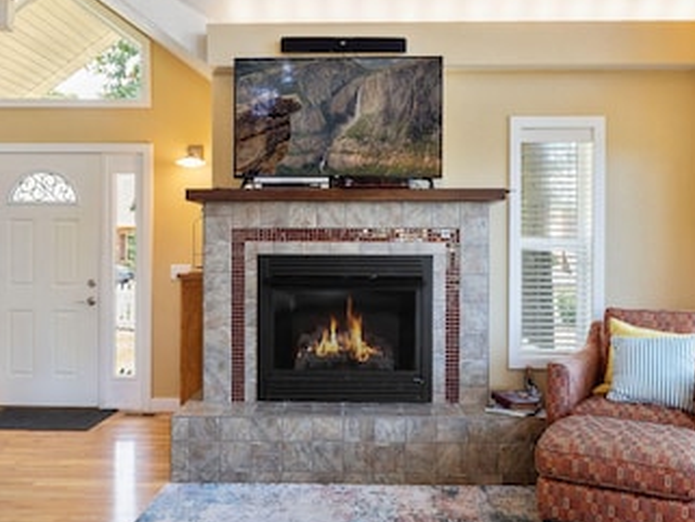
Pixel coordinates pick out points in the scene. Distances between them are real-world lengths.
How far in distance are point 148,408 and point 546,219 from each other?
3.21 meters

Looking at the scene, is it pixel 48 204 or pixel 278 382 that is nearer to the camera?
pixel 278 382

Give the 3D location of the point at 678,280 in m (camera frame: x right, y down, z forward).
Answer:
(2.05, 0.12, 3.93)

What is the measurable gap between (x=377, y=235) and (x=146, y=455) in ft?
6.28

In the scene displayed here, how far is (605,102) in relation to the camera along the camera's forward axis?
12.9 ft

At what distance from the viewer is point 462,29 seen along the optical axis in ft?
12.5

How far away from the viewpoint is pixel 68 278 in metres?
4.87

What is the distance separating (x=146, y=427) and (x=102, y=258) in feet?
4.40

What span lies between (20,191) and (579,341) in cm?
421

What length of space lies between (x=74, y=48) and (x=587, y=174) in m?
3.95

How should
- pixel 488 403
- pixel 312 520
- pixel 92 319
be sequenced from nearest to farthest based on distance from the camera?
pixel 312 520
pixel 488 403
pixel 92 319

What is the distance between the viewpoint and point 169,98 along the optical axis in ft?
15.8

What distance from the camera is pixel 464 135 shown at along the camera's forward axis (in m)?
3.95

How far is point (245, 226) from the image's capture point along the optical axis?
12.2 ft

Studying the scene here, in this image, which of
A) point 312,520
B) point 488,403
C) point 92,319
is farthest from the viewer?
point 92,319

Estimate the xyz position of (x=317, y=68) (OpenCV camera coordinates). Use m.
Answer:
(-0.18, -1.13, 3.71)

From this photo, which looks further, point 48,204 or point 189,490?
point 48,204

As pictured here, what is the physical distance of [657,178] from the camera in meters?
3.93

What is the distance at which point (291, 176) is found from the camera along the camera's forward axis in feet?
12.2

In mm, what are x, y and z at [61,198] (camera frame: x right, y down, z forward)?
(-2208, -486, 4878)

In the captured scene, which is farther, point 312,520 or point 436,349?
point 436,349

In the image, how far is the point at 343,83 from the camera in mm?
3696

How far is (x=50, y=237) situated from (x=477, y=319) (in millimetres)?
3296
